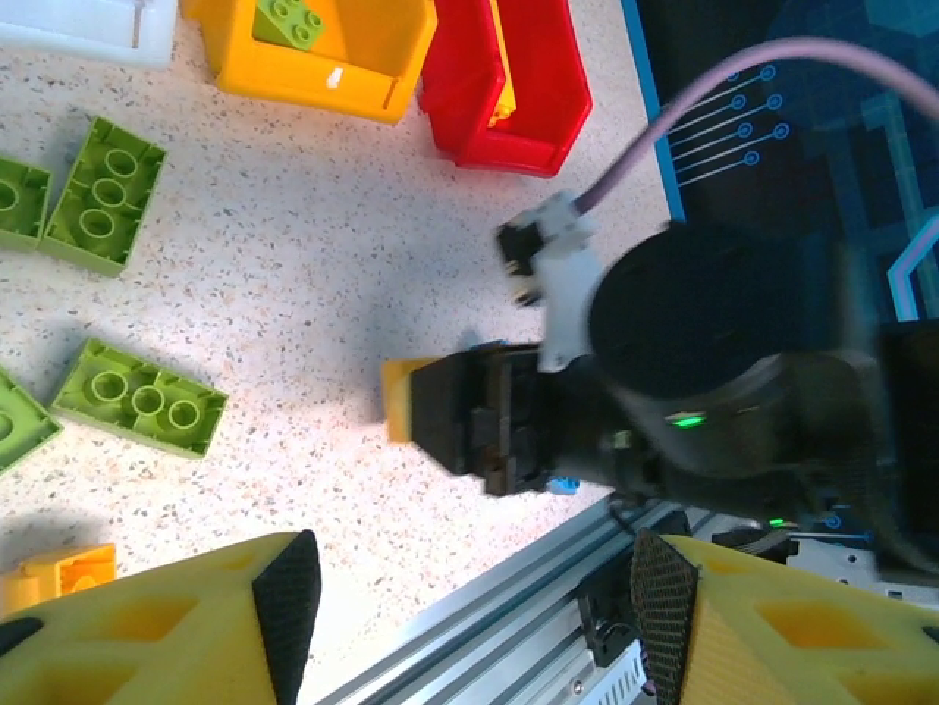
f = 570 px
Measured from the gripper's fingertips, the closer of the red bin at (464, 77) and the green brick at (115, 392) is the green brick.
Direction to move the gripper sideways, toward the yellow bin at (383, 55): left.
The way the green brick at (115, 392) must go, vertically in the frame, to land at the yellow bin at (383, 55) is up.
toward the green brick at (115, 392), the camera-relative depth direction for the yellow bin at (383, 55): closer
